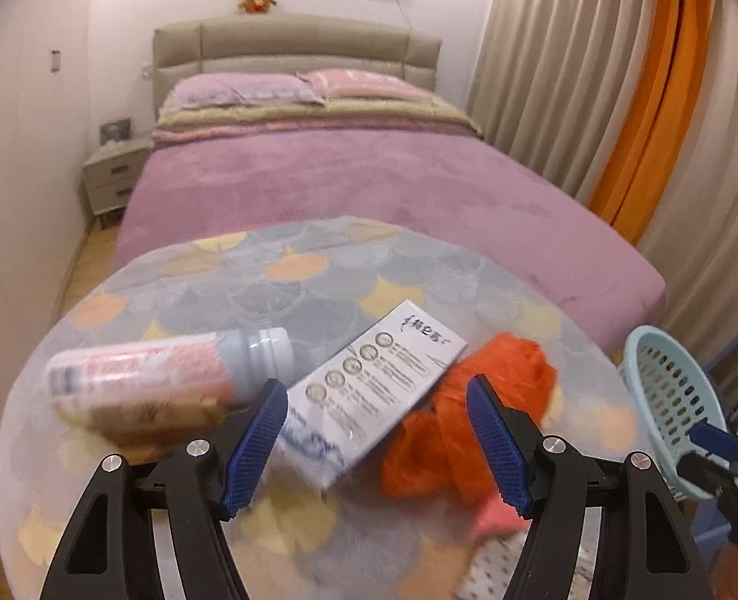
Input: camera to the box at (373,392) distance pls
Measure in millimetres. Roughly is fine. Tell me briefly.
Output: Around 171 mm.
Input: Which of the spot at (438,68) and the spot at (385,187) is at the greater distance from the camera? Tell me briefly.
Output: Farther: the spot at (438,68)
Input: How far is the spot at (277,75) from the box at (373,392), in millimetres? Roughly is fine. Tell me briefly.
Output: 1661 mm
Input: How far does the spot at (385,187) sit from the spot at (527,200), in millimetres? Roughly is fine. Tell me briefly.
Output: Close to 539 mm.
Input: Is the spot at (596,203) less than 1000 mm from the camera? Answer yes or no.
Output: No
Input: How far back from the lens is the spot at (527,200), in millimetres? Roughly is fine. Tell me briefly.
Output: 1020 mm, roughly.
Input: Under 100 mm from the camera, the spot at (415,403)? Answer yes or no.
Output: No
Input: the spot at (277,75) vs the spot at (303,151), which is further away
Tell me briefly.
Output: I think the spot at (277,75).
